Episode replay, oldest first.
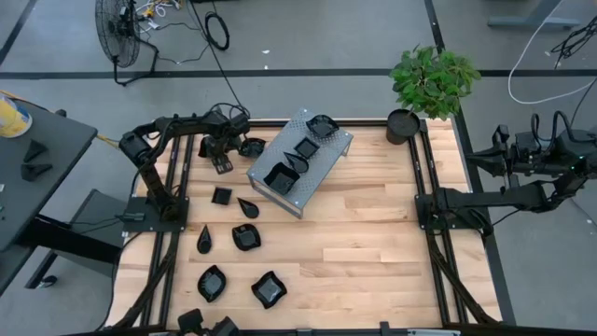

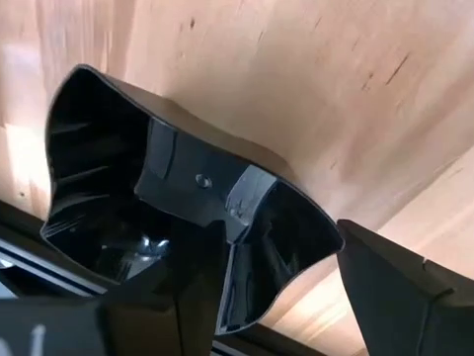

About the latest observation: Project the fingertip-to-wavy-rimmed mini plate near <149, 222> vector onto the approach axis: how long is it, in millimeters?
31
